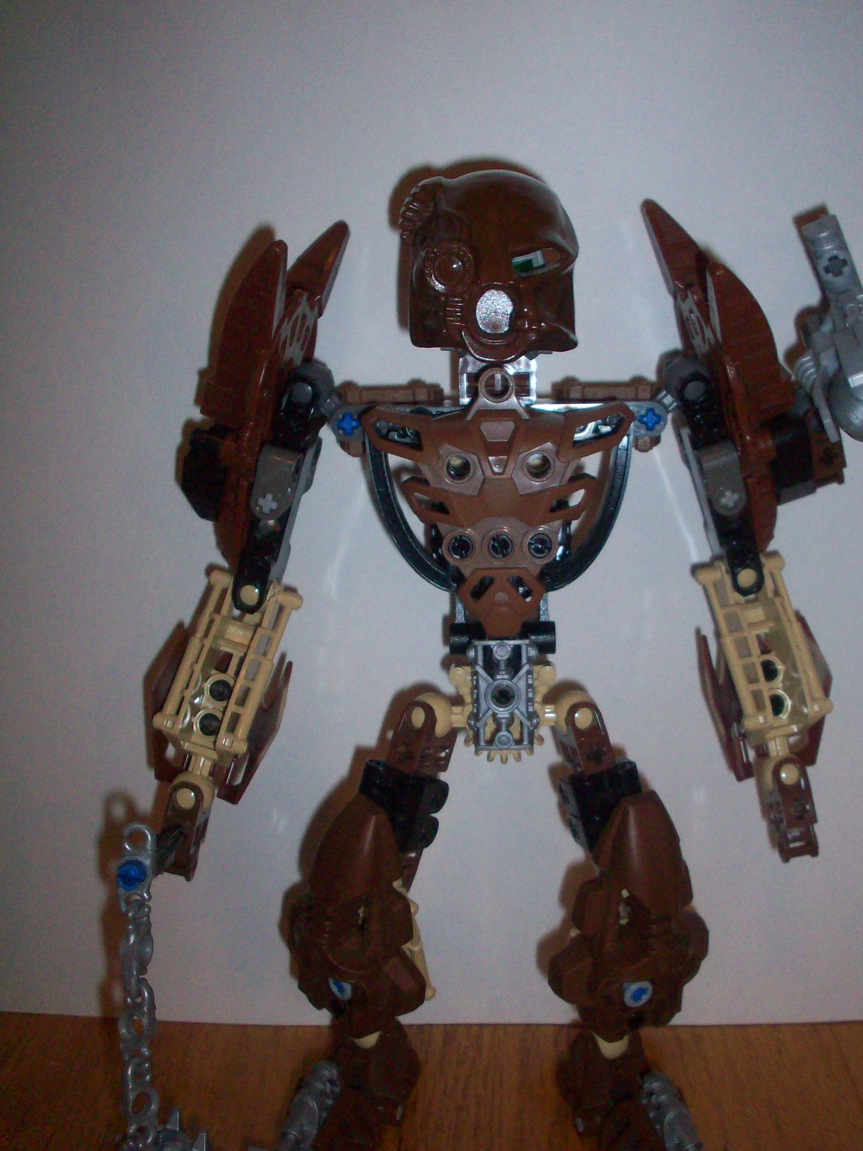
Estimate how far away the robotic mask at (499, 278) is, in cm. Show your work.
Edges: (490, 169), (490, 361)
Real size ≈ 3.6 cm
Apparent size = 361 - 169 = 192 px
Focal length ≈ 1440 px
Depth = focal length · real size / apparent size = 1440 · 3.6 / 192 = 27.0 cm
